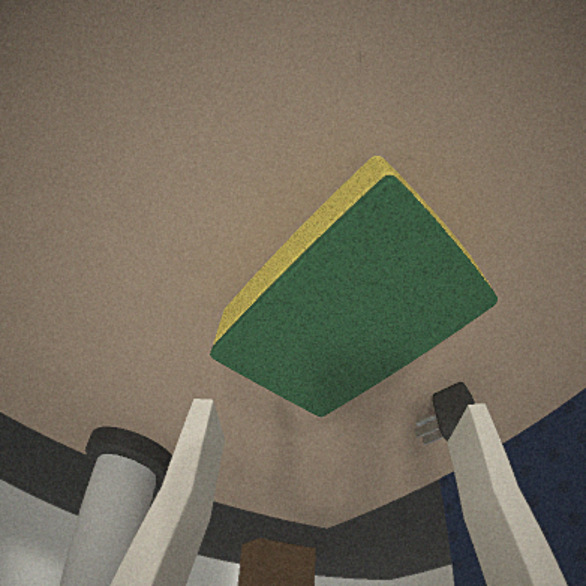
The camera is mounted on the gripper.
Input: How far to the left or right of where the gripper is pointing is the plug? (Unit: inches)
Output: right 2.9
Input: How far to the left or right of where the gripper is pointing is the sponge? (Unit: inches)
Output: right 0.2
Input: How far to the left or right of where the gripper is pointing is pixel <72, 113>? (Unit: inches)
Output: left 4.4
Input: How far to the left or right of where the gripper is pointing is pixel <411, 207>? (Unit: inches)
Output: right 0.8
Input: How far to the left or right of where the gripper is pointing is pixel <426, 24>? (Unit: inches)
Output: right 1.2
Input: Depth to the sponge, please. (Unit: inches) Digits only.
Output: 5.0
